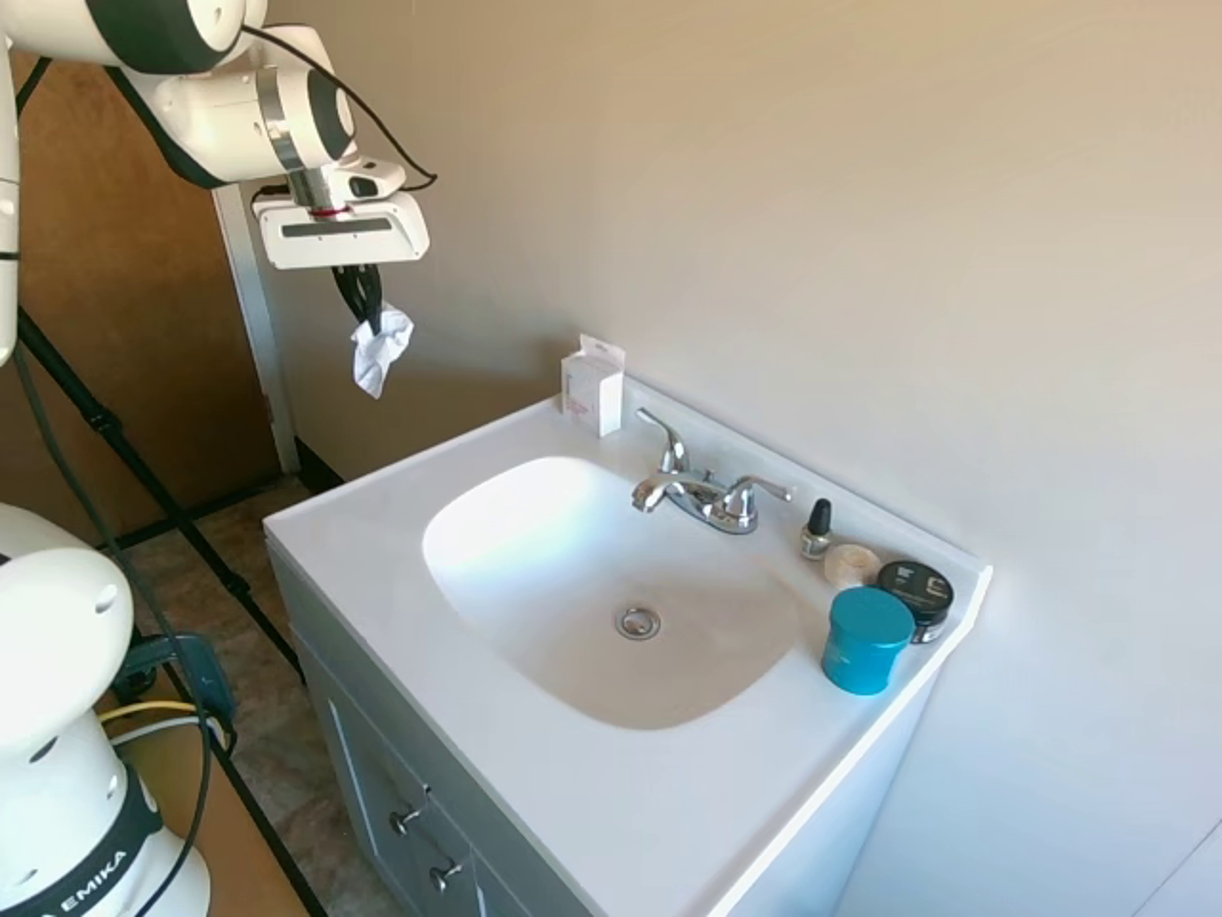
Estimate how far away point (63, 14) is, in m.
0.350
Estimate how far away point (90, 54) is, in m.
0.381
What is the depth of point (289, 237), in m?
0.896
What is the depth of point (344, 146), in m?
0.756
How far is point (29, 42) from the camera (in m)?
0.370
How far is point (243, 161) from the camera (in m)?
0.725
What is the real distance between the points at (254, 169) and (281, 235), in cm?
16.7
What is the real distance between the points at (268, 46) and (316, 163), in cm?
12.1
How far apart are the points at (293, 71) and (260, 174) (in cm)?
10.3
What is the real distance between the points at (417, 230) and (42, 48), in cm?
50.9
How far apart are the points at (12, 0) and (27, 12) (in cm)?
0.6
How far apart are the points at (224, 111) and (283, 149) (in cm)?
5.7
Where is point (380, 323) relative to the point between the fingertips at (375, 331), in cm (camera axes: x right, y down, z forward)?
0.8, -0.9, -0.3
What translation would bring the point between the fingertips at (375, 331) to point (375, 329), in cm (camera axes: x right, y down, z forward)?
0.4, 0.0, -1.4
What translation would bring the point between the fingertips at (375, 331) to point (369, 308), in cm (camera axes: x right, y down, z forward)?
0.2, -2.4, -3.1
